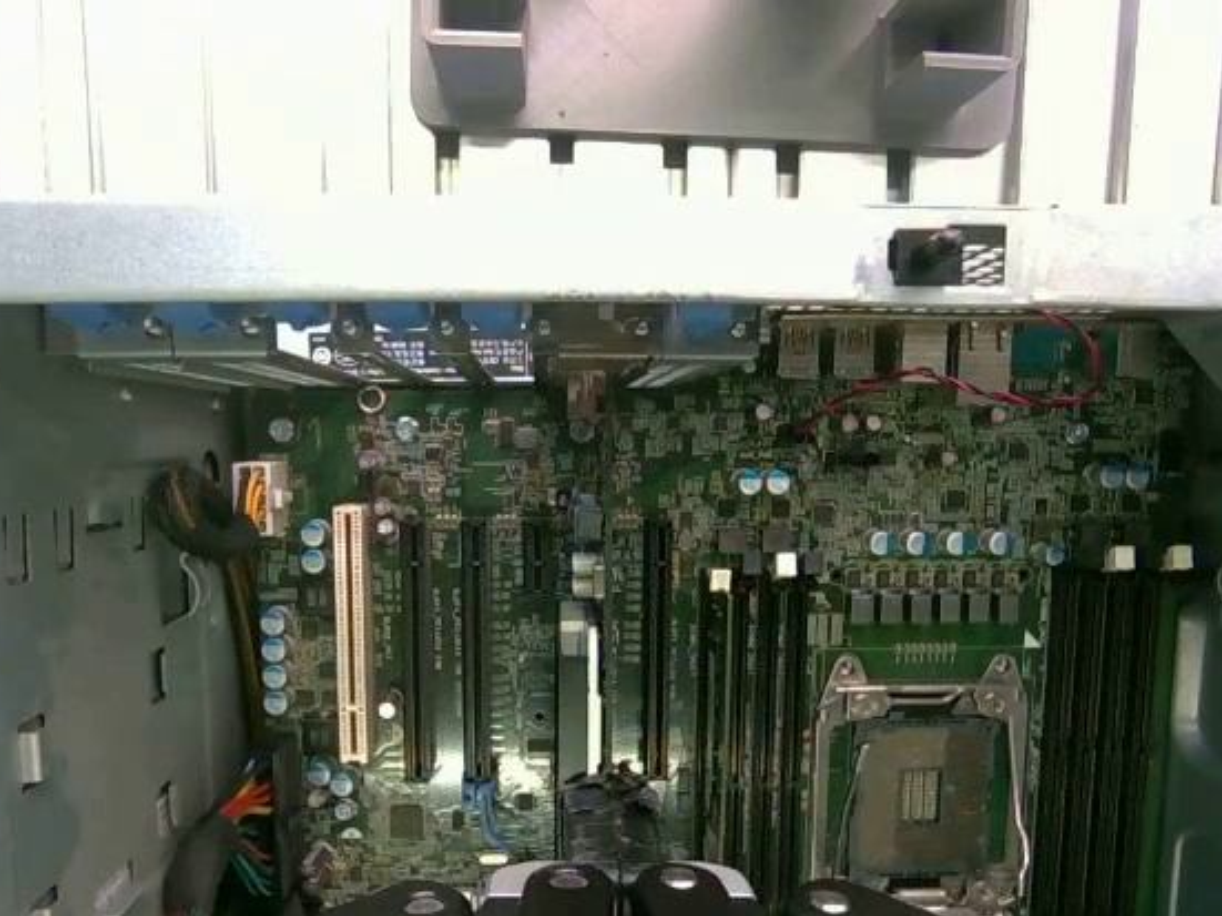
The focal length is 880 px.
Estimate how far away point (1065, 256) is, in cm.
14.4
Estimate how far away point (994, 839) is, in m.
0.312
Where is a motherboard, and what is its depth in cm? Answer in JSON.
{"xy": [728, 615], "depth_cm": 27.3}
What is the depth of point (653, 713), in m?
0.302
